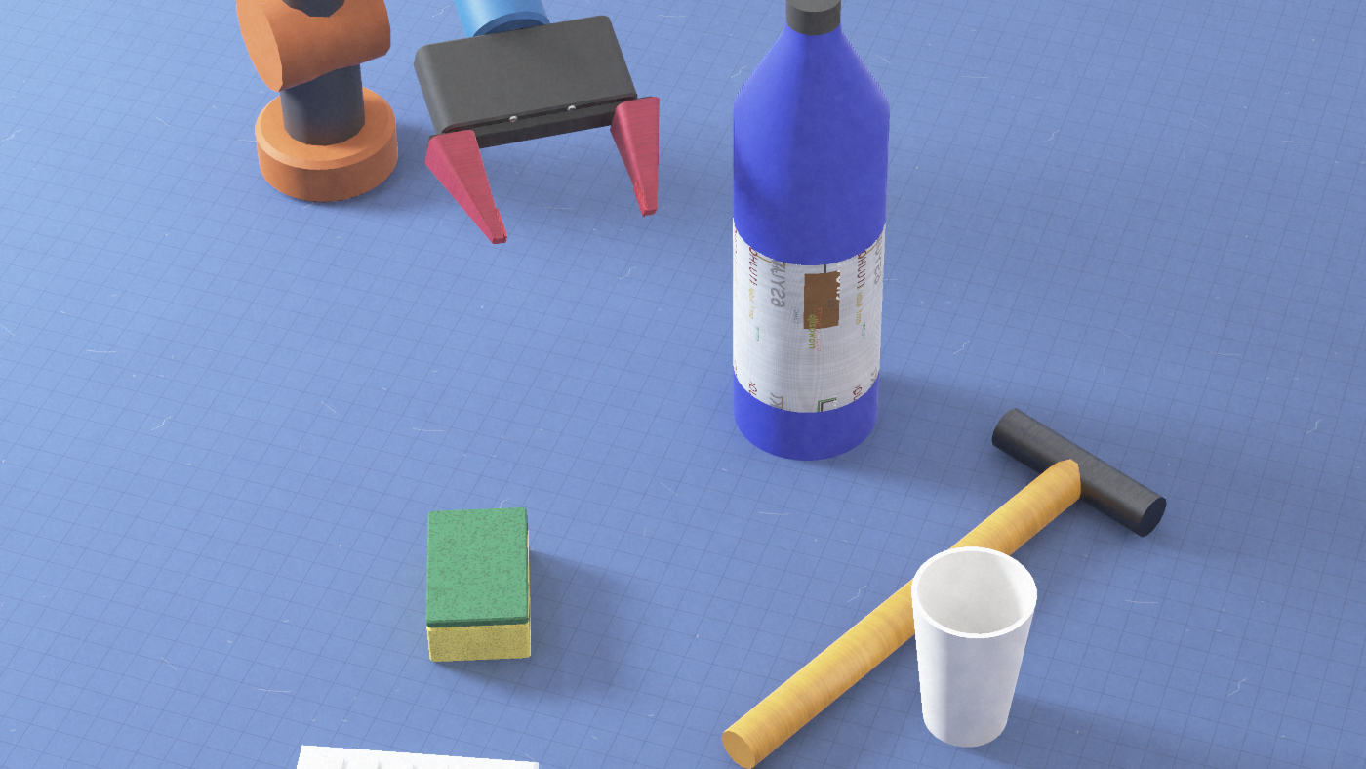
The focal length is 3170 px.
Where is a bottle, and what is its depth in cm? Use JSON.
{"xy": [808, 240], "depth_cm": 178.5}
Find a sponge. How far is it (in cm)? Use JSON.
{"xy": [478, 585], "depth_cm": 178.3}
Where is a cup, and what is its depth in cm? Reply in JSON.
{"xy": [970, 640], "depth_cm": 166.5}
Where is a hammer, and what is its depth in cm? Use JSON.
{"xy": [996, 532], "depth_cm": 182.3}
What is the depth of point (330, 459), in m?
1.909
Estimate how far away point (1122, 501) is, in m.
1.843
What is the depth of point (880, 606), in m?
1.785
